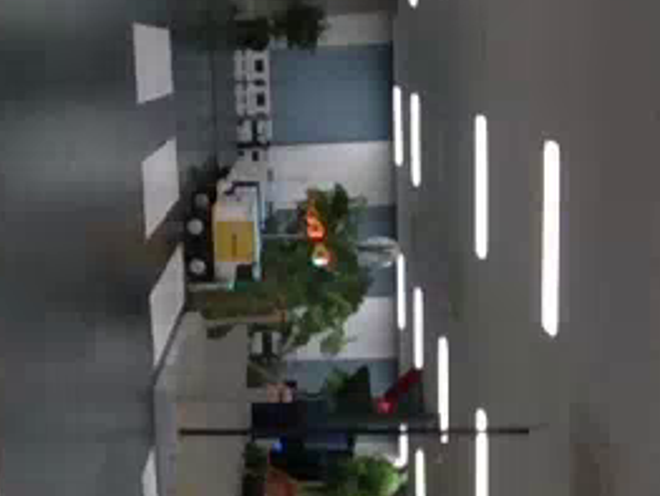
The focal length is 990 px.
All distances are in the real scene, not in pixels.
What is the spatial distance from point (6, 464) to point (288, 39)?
33.105 ft

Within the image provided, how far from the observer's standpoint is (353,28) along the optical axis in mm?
12828

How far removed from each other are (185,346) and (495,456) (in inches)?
116.15

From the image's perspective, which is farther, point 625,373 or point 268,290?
point 268,290

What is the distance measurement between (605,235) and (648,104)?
961mm

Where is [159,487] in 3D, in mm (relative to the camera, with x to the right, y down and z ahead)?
(-1179, 1660, 6790)

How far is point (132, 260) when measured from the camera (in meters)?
6.07

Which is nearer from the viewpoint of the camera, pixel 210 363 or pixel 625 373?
pixel 625 373

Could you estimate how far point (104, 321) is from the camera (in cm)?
519.5

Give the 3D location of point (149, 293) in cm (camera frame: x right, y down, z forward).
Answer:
(-123.5, 31.0, 669.8)

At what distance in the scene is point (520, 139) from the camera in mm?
7637

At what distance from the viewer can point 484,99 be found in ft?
28.93

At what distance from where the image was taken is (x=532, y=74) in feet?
23.65

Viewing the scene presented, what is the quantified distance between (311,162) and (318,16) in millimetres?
1891

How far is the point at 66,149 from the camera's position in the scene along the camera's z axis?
4465 mm

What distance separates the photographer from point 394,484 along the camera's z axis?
13147 millimetres

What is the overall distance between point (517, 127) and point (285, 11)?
5.81 meters

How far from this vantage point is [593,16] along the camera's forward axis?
578.1 centimetres

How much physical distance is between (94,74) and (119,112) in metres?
0.73

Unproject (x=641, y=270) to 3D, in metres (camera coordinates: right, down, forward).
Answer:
(1.500, 0.108, 5.164)
